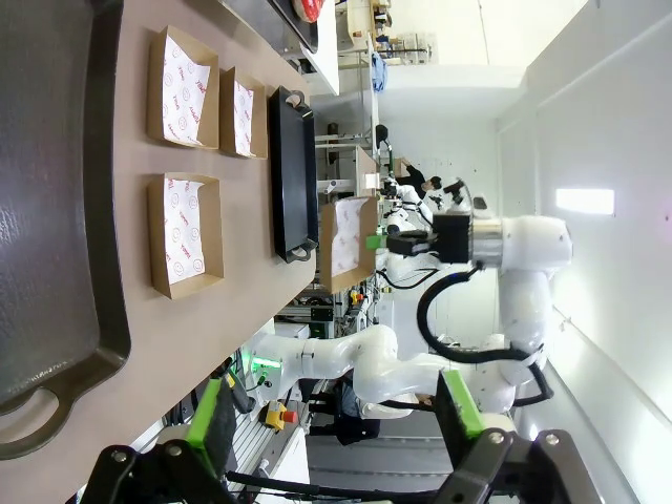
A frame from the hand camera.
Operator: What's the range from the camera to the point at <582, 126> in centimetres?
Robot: 264.2 centimeters or so.
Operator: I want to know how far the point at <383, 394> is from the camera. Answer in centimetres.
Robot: About 87.6 centimeters from the camera.
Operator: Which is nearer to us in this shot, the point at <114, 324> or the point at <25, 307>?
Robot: The point at <25, 307> is in front.
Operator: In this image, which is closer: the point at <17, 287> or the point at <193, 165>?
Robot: The nearer one is the point at <17, 287>.
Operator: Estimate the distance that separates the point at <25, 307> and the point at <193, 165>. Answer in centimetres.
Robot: It comes to 31.5 centimeters.
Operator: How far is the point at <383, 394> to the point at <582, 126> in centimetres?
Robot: Roughly 303.5 centimeters in a straight line.
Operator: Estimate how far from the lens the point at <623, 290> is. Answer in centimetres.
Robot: The depth is 223.7 centimeters.
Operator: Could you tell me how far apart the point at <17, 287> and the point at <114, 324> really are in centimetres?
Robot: Straight line: 11.2 centimeters.
